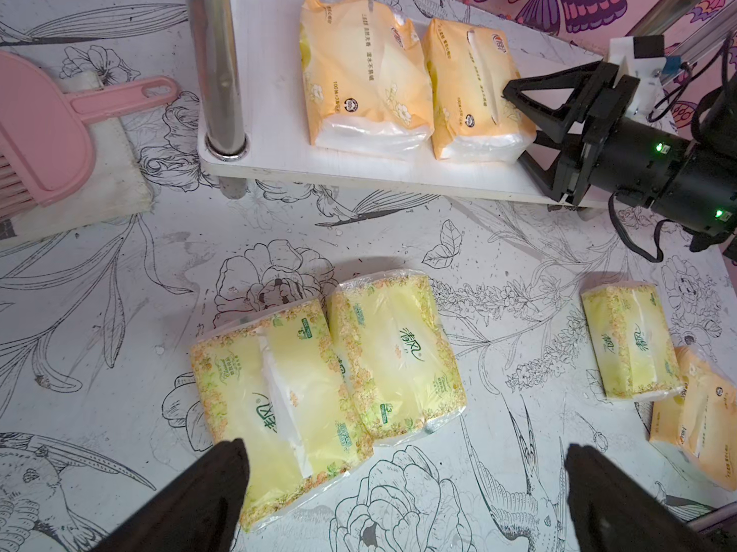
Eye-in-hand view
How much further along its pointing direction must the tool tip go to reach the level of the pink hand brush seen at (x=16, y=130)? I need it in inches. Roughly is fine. 8 in
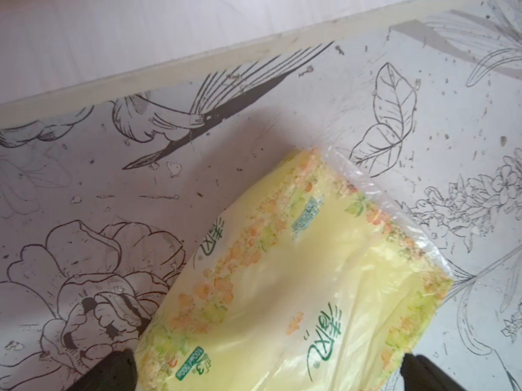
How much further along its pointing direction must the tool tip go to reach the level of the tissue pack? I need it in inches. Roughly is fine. 1 in
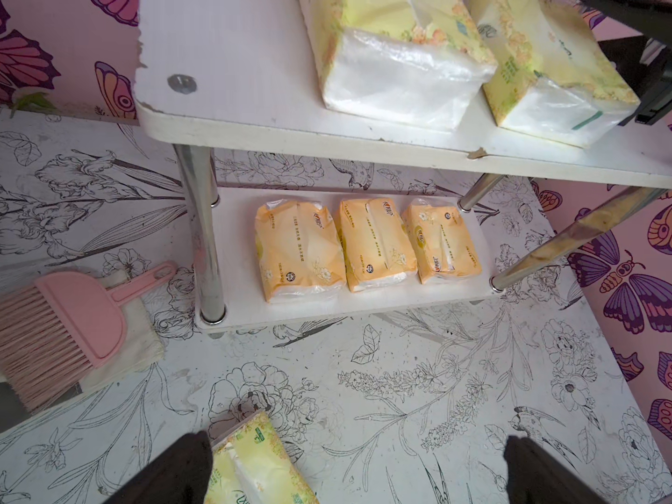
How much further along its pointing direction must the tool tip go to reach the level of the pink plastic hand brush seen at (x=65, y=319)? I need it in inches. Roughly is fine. 10 in
